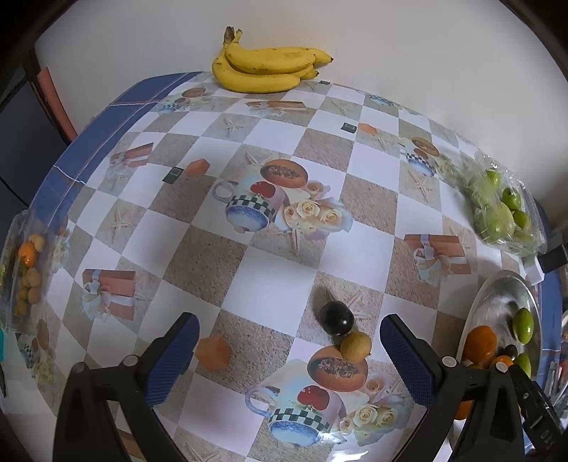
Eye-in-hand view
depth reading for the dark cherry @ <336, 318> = 0.155 m
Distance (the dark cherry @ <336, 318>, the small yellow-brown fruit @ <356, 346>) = 0.027 m
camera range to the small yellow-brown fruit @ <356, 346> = 0.146 m
